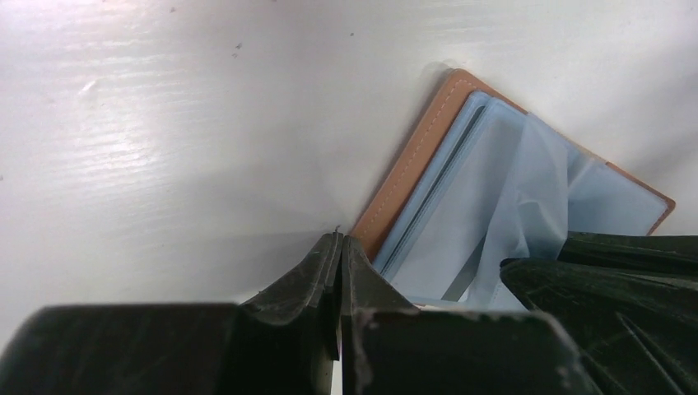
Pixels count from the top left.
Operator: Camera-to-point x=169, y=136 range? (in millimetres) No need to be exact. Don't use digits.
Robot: One hundred eleven millimetres.
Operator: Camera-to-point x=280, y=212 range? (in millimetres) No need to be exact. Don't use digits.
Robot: One hundred thirty-six millimetres.
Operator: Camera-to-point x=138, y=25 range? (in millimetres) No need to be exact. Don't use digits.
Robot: Ninety-six millimetres.
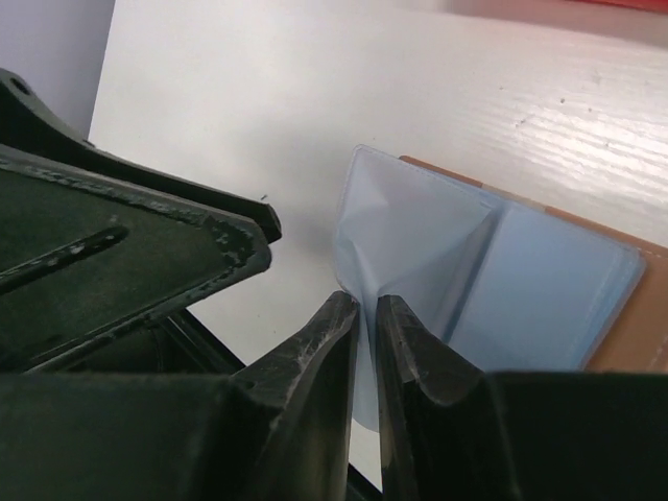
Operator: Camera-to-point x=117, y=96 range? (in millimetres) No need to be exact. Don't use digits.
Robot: Four hundred sixty-three millimetres.
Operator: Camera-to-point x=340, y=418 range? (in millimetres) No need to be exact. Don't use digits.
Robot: One hundred three millimetres.
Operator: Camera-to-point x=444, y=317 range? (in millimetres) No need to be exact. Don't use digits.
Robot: One hundred fifty-four millimetres.
